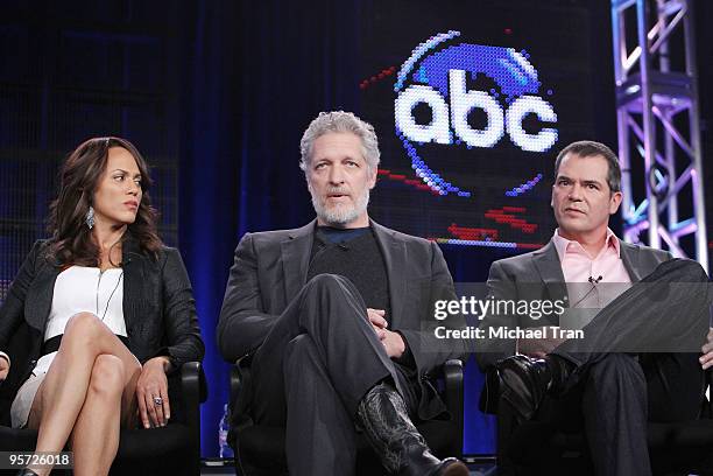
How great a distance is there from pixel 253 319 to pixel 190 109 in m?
2.51

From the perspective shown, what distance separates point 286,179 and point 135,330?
2258 mm

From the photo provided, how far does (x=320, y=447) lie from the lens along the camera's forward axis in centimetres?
231

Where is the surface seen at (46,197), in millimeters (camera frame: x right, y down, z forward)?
(-1550, -201, 4898)

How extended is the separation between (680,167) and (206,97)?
276 cm

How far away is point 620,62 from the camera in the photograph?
5.52 metres

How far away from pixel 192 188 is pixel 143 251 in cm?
195

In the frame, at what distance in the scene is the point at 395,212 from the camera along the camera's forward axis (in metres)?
5.02

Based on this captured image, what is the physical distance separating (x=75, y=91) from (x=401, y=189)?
172 centimetres

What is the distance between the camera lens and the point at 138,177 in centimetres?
319

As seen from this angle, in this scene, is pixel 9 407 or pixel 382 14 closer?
pixel 9 407

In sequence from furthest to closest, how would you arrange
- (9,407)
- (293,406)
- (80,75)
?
(80,75)
(9,407)
(293,406)

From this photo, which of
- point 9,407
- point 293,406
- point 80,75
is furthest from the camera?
point 80,75

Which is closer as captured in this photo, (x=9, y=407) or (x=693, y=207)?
(x=9, y=407)

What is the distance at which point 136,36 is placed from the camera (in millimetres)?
5035

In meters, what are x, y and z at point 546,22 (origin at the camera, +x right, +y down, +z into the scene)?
(1.04, -1.17, 5.34)

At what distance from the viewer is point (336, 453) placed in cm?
232

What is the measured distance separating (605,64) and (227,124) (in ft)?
7.05

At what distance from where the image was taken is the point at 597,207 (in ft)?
11.0

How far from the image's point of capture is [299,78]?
5184 millimetres

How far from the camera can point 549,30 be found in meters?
5.33

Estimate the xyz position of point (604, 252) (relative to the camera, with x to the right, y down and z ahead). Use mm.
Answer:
(859, 51, 3402)

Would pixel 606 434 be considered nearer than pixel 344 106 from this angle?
Yes
